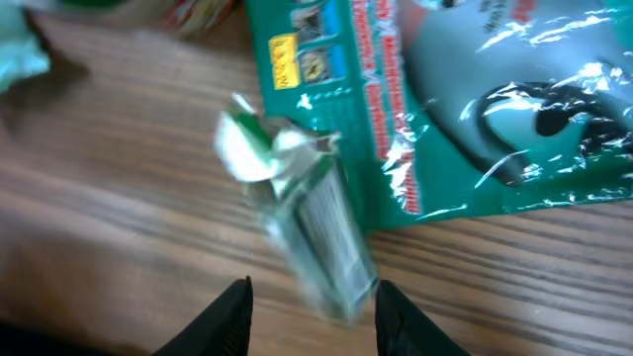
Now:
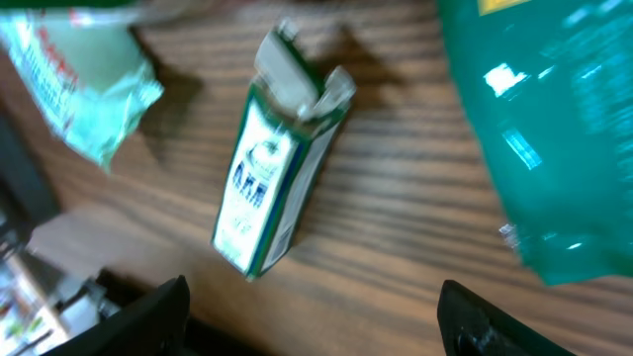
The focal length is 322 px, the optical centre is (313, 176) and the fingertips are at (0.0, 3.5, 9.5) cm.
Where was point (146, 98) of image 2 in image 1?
[30, 67]
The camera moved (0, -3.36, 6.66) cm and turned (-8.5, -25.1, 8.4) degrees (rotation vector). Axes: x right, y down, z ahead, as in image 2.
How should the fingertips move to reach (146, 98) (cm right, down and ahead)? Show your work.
Match in image 1: (30, 67)
Lens distortion: small
Without the rotation = (30, 67) rotated by (8.5, 25.1, -8.4) degrees = (200, 69)
Disparity in x = 200 - 146 = 54 px
Pixels from centre = 200 - 313 = -113 px
Depth = (focal length × move right - pixels from centre × move ahead) / disparity = (322 × 0 - (-113) × 6.66) / 54 = (0 - (-752.58)) / 54 = 752.58 / 54 = 13.9 cm
Right of the camera = (x - centre x) × depth / focal length = (146 - 313) × 13.9 / 322 = -7.2 cm
Down from the camera = (y - centre y) × depth / focal length = (98 - 176) × 13.9 / 322 = -3.4 cm
Offset = (right, down, depth) - fingertips = (-7.2, -3.4, 13.9) - (0.0, 3.5, 9.5) = (-7.2, -6.9, 4.4) cm
Between the fingers? no
